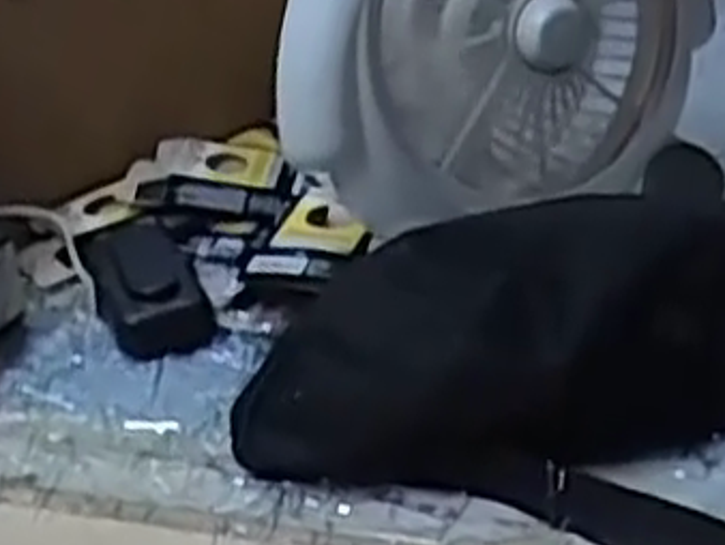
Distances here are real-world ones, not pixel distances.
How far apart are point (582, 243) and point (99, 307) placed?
29.5 cm

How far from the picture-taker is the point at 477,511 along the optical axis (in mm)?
572

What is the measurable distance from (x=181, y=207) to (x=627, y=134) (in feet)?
0.849

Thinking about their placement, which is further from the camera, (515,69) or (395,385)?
(515,69)

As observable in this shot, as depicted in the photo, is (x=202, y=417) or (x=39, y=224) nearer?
(x=202, y=417)

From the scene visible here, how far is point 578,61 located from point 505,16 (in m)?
0.044

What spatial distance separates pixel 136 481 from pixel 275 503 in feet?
0.237

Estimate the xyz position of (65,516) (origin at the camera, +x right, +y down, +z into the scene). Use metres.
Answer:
(-0.122, 0.100, 0.601)

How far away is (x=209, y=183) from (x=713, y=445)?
14.45 inches

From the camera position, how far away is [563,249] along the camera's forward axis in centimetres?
57.3

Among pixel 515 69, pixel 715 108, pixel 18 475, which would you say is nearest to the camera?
pixel 18 475

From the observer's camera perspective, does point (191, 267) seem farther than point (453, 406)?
Yes

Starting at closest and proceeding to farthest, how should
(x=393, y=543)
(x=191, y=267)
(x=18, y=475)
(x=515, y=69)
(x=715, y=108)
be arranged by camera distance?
1. (x=393, y=543)
2. (x=18, y=475)
3. (x=515, y=69)
4. (x=191, y=267)
5. (x=715, y=108)

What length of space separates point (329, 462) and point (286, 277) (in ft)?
0.476

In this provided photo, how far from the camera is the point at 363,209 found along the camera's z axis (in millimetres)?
714

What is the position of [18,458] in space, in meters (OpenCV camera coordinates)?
(-0.153, 0.083, 0.649)

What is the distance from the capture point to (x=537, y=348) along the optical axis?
0.559 m

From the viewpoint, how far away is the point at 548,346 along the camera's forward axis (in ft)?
1.834

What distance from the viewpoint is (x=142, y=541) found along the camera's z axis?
575 millimetres

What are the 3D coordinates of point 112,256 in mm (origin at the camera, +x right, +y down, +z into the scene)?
(-137, -9, 788)

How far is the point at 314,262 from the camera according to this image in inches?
28.09

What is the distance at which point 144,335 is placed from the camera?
73.3cm

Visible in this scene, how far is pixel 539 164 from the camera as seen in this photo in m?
0.799
